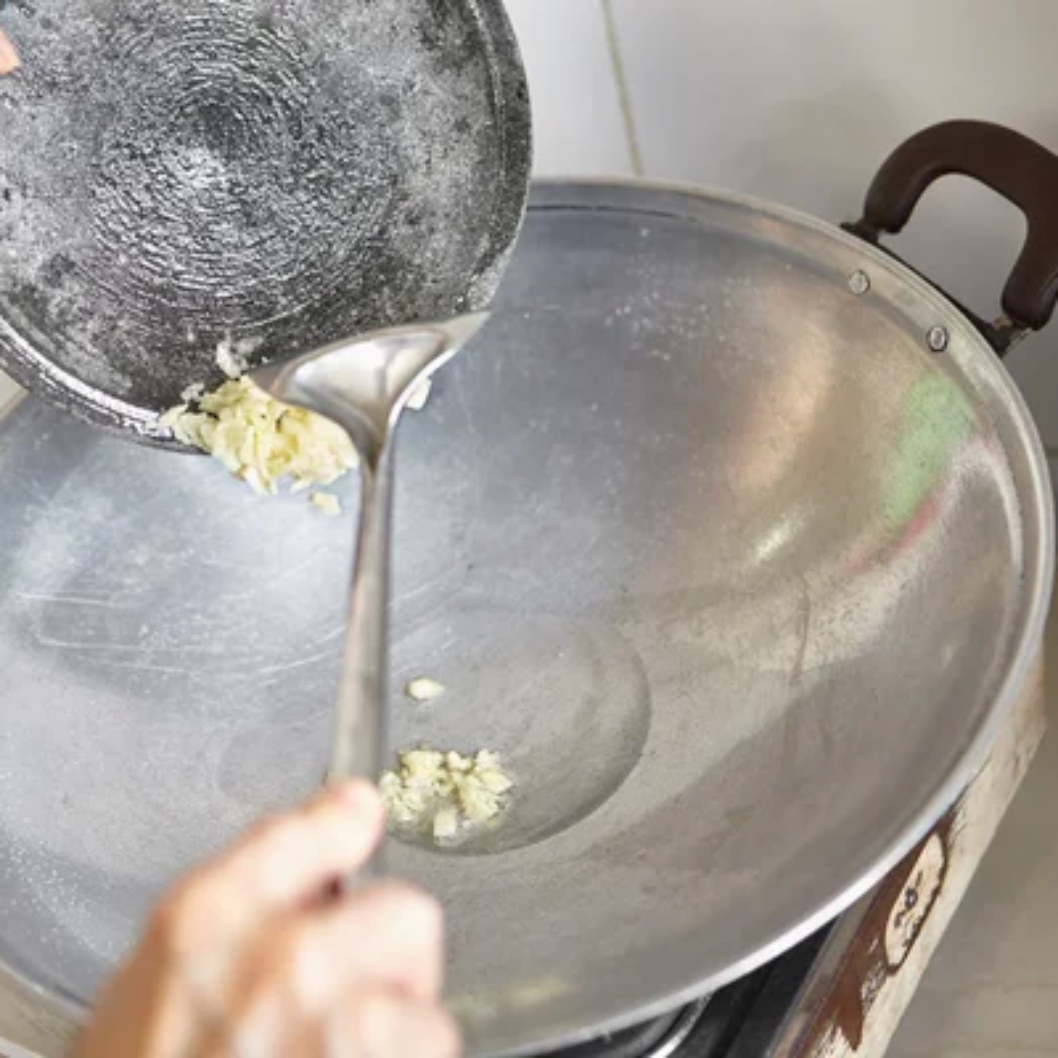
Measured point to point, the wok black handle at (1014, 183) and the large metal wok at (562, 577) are 0.212 metres apart.
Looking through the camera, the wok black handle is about 0.884 metres away.
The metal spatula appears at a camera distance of 0.857 metres.
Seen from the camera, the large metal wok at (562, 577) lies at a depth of 0.952 metres.
